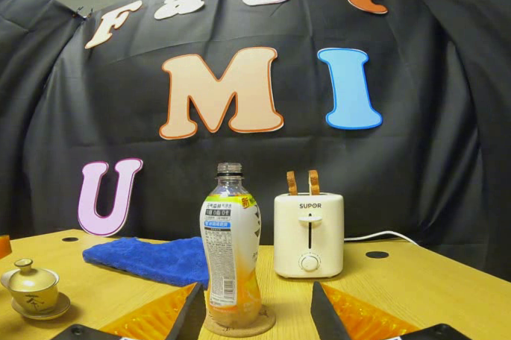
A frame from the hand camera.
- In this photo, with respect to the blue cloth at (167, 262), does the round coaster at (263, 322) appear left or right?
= right
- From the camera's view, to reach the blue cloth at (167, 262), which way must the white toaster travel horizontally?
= left
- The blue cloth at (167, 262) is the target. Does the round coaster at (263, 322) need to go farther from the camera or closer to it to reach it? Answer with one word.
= farther
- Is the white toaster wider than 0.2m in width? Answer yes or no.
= No
